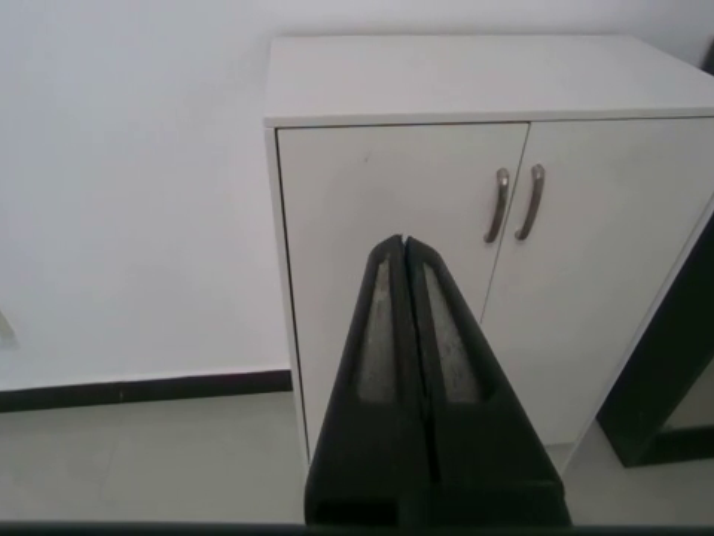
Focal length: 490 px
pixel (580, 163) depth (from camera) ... 470 millimeters
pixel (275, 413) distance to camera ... 1009 millimeters
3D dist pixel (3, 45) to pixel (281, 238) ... 440 millimeters
